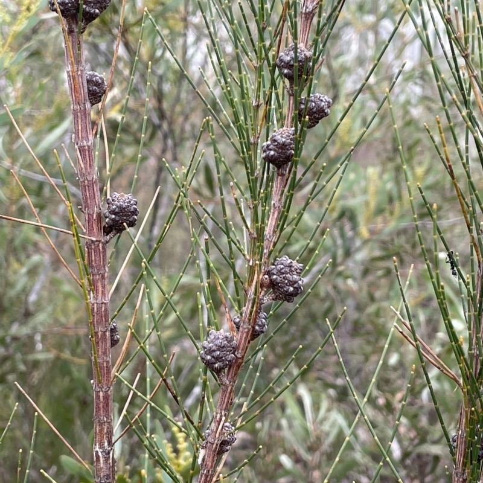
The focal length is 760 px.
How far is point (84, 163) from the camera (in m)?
0.242
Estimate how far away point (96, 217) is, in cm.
24.4
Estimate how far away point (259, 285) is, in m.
0.240
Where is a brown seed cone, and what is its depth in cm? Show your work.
Pixel: (285, 279)
Edge pixels: (284, 255), (286, 301)
Size in pixels = √((286 − 284)² + (301 − 255)²) = 46 px
True size ≈ 1.5 cm
Distance = focal length × true size ÷ size in pixels = 760 × 1.5 ÷ 46 = 24.8 cm
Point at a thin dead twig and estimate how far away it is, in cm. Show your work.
Pixel: (44, 230)
Edge pixels: (11, 169), (79, 285)
Size in pixels = √((79 − 11)² + (285 − 169)²) = 134 px
True size ≈ 4.5 cm
Distance = focal length × true size ÷ size in pixels = 760 × 4.5 ÷ 134 = 25.5 cm
